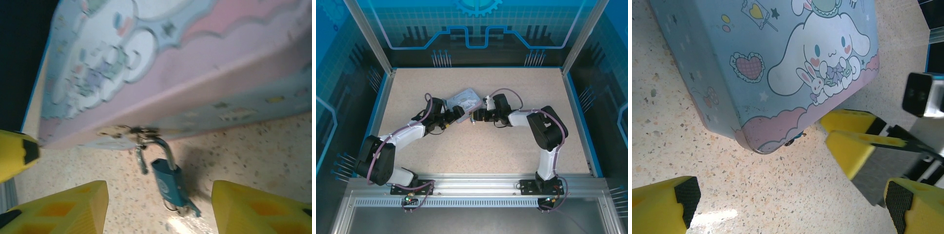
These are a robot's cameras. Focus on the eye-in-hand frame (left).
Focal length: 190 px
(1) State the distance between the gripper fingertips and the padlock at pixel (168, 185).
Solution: approx. 25 mm
